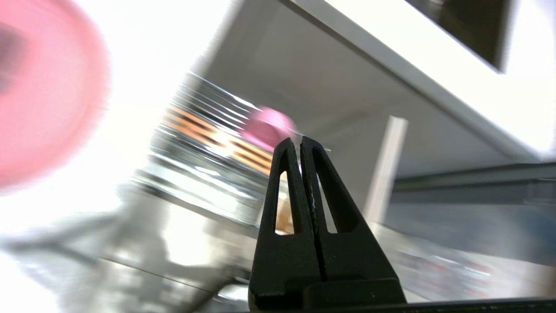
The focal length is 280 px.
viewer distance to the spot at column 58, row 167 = 26.4 cm
